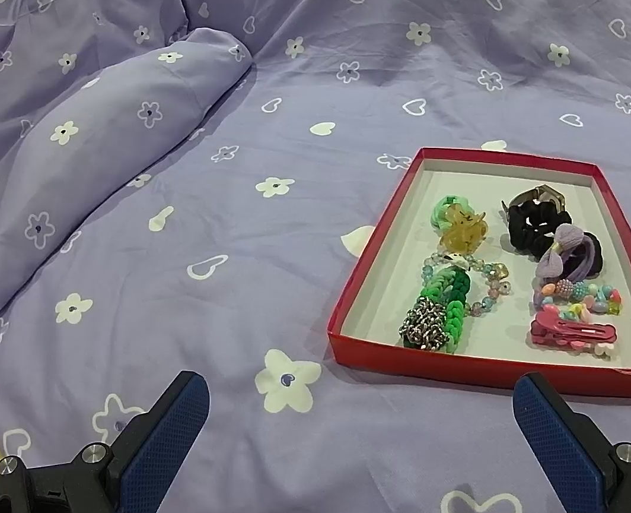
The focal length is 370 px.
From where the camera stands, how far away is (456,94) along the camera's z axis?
48.8cm

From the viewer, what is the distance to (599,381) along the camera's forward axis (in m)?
0.14

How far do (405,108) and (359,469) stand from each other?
0.49m

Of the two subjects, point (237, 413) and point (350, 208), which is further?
point (350, 208)

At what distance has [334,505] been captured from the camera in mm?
146

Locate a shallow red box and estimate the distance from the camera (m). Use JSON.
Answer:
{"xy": [503, 375], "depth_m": 0.165}

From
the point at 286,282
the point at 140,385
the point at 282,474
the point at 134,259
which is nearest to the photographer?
the point at 282,474

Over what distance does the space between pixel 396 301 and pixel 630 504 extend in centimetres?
21.3

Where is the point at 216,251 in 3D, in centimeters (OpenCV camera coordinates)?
(-9.3, -0.5, 33.5)

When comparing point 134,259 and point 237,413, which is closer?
point 237,413

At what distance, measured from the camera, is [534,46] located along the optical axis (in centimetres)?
44.5

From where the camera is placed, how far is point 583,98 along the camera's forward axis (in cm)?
43.0

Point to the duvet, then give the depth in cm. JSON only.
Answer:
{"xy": [81, 117], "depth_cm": 43.1}

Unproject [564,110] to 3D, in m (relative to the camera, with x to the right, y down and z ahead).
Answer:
(0.364, -0.226, 0.426)

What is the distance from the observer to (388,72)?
54.1 centimetres

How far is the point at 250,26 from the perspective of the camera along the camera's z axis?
2.110ft

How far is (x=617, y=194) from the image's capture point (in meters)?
0.30

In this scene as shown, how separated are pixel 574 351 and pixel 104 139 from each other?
581mm

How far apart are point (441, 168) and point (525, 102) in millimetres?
224
